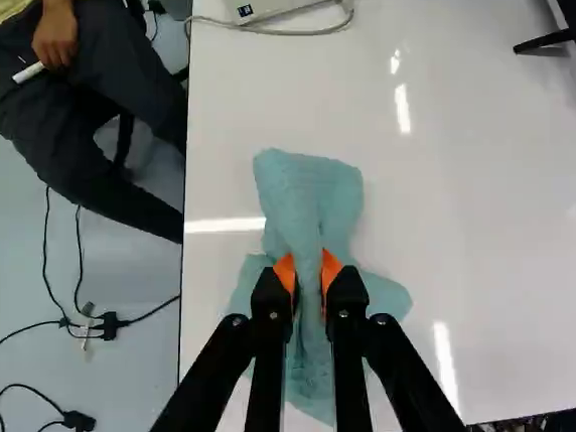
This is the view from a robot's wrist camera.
Please report the distance between the lens and the table at pixel x=478, y=220.
(A) 0.250 m (B) 0.443 m (C) 0.785 m (D) 0.141 m
A
Give the range difference of the surface at x=143, y=426 relative to the surface at x=408, y=260.
(A) 0.717 m (B) 0.330 m
A
Report the depth value at the surface at x=277, y=46.
(A) 0.332 m (B) 0.631 m (C) 1.198 m
A
